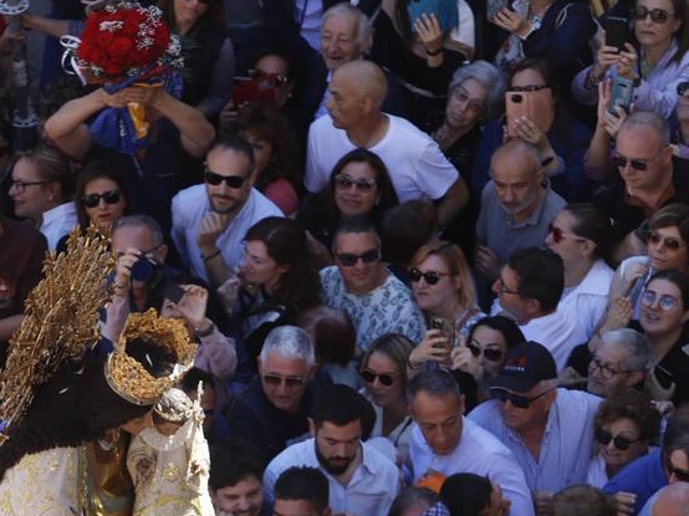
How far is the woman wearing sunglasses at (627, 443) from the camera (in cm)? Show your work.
Edge pixels: (613, 394), (601, 489)
Physical size ~ 35.8 cm
Size in the image = sqrt((613 - 601)**2 + (489 - 394)**2) = 96 px
Focal length ~ 4510 px
Depth = focal length * physical size / size in the image = 4510 * 35.8 / 96 = 1681.9 cm
